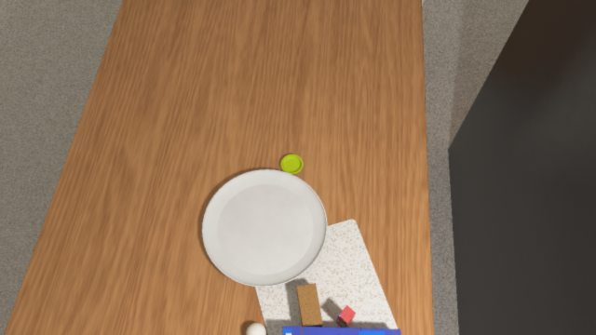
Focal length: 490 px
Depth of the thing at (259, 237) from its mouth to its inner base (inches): 0.7
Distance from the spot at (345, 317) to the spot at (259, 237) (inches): 10.6
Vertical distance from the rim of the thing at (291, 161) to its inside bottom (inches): 0.3
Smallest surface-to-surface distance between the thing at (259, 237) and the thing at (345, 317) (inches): 4.5
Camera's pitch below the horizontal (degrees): 62
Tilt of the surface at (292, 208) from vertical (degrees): 90
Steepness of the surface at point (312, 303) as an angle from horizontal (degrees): 0
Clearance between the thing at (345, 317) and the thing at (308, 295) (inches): 1.2
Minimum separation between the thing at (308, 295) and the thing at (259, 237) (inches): 0.9
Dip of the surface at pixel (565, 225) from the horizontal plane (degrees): 90
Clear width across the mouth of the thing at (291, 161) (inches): 1.8
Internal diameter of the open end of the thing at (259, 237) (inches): 10.8
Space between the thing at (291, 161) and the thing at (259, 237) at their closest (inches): 0.4
